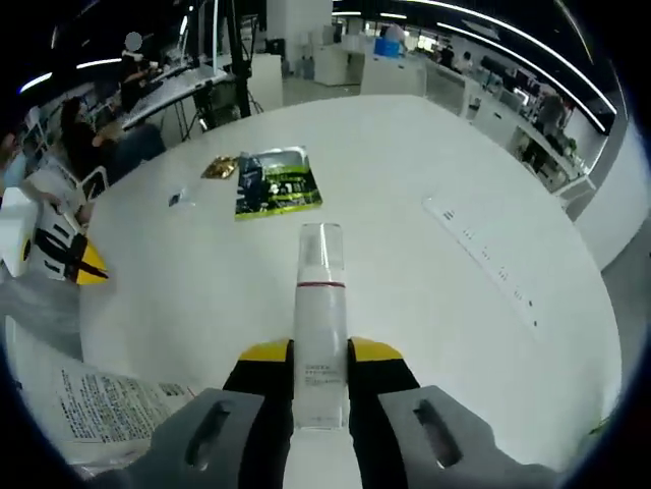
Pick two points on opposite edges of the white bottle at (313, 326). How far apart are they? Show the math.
Real span ≈ 2.7 cm
Endpoints: (293, 326), (346, 326)
Span in the image = 346 - 293 = 53 px
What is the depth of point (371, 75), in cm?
194.6
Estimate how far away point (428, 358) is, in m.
0.18
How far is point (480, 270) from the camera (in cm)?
23.6
